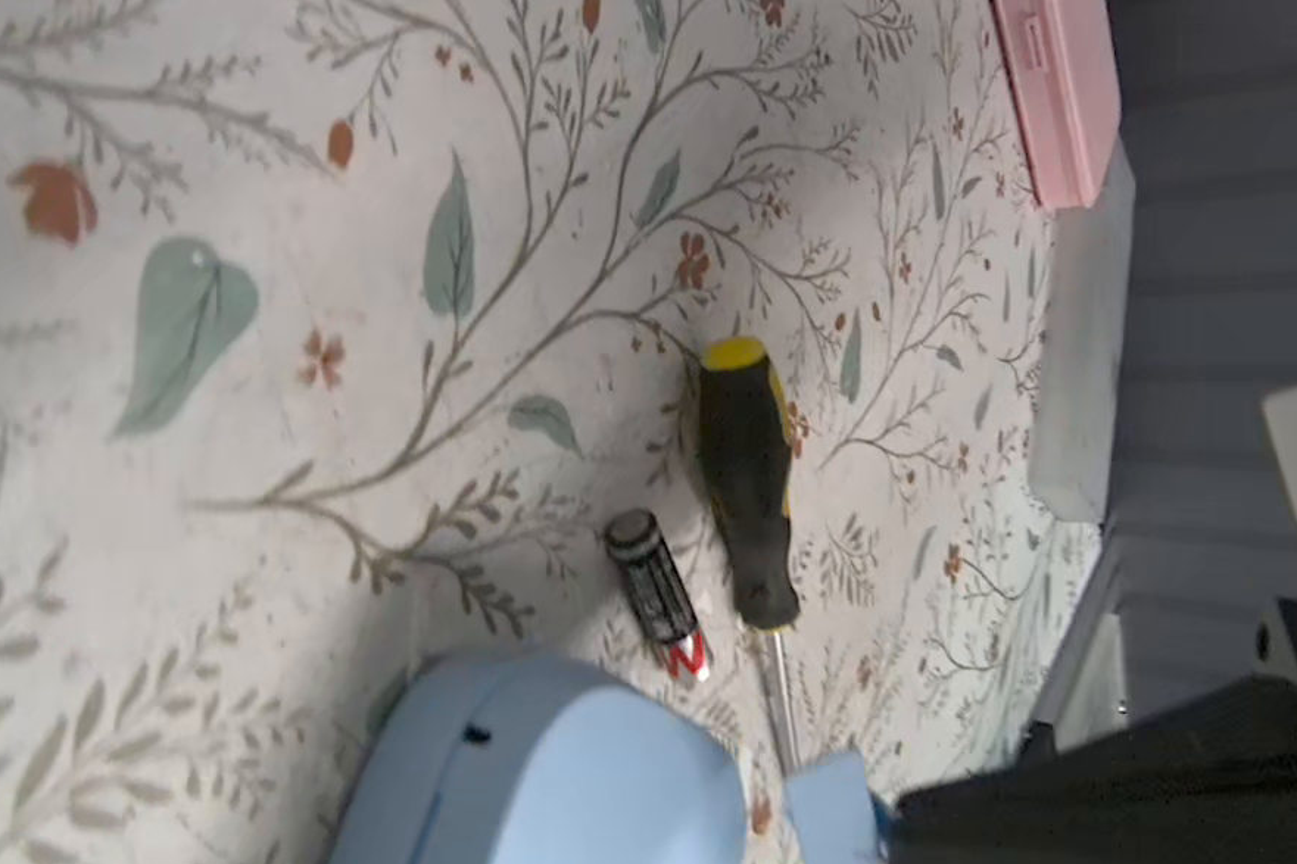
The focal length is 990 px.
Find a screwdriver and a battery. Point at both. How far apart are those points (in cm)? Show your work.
Screwdriver: pixel (744, 402), depth ≈ 25.6 cm
Battery: pixel (635, 542), depth ≈ 23.9 cm
Offset in the image plane ≈ 4.3 cm
Depth offset = 25.6 − 23.9 = 1.7 cm
Straight-line distance = √(offset in the image plane² + depth offset²) = √(4.3² + 1.7²) = 4.6 cm
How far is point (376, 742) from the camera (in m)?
0.191
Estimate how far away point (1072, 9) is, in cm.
46.9
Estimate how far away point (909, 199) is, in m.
0.393
